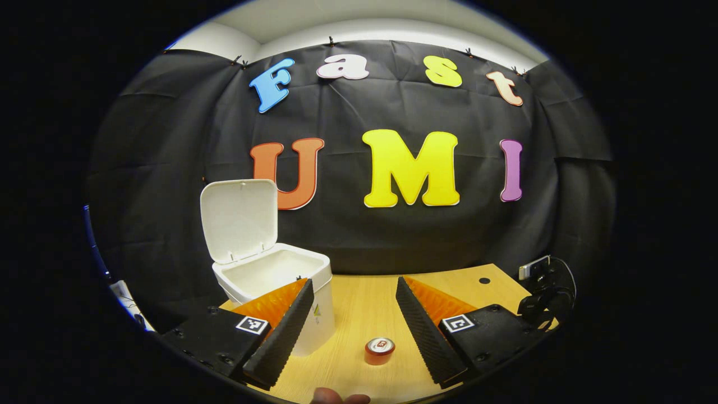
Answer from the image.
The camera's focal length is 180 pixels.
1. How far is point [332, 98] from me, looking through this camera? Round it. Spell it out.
Fifty-seven centimetres.
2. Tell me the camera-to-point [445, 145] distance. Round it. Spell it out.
Fifty-five centimetres.
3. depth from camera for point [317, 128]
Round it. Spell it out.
Fifty-nine centimetres.
